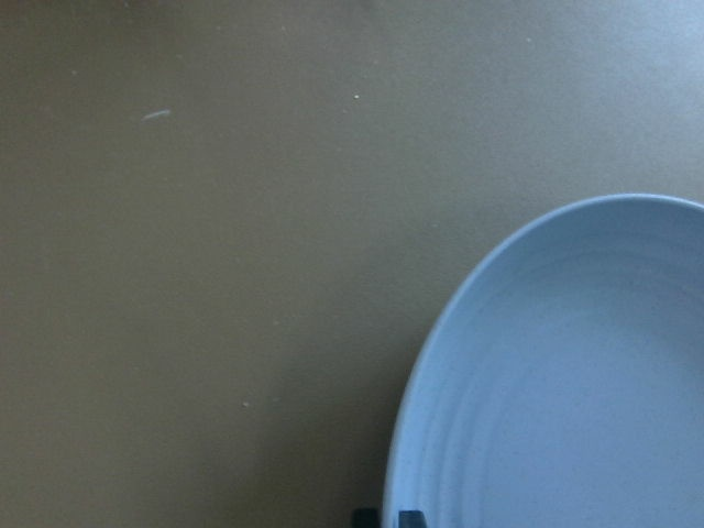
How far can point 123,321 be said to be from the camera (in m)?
0.165

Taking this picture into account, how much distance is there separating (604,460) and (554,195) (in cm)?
10.8

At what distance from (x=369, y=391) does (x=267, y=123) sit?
106 mm

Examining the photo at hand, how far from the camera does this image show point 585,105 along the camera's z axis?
0.775ft

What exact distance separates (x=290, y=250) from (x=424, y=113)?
8.3 cm

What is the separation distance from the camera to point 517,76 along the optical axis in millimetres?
230

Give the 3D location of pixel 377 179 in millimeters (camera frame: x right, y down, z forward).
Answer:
(10, -34, 200)

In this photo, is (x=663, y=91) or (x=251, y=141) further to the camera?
(x=663, y=91)

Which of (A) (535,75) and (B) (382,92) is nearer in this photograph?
(B) (382,92)

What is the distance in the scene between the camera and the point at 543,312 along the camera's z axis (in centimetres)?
19.7

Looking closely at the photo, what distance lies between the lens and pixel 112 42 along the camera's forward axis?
18.7cm

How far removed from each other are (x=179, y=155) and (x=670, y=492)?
0.737ft

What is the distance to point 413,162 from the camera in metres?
0.206

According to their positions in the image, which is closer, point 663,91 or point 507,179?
point 507,179

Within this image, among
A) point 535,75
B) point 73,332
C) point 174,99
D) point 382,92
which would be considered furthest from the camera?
point 535,75

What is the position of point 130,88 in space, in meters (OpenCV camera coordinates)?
(-0.080, -0.064, 0.184)

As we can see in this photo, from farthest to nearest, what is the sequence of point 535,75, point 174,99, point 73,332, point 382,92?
point 535,75
point 382,92
point 174,99
point 73,332

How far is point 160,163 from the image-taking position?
0.181 m

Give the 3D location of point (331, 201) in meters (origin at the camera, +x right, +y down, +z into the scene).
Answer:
(-0.008, -0.025, 0.193)

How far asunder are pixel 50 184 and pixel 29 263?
27 mm

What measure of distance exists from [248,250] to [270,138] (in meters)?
0.045

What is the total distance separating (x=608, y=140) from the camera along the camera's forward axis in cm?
23.5

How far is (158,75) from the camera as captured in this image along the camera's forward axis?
0.188m
